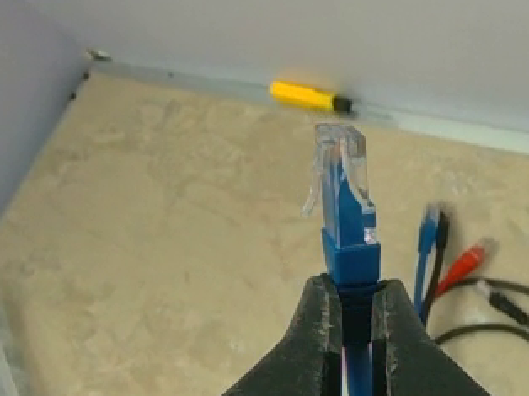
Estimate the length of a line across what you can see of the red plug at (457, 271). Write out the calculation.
Actual span ≈ 6.4 cm
Endpoints: (435, 294), (491, 238)
Span in the image = √((491 - 435)² + (294 - 238)²) = 79 px
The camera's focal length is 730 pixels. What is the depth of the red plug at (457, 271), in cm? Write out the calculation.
Distance from the camera = focal length · actual span / span in the image = 730 · 6.4 / 79 = 59.1 cm
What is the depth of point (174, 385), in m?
0.631
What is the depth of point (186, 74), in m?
0.808
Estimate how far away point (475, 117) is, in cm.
62.9
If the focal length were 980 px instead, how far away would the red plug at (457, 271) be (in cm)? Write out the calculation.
Distance from the camera = focal length · actual span / span in the image = 980 · 6.4 / 79 = 79.4 cm
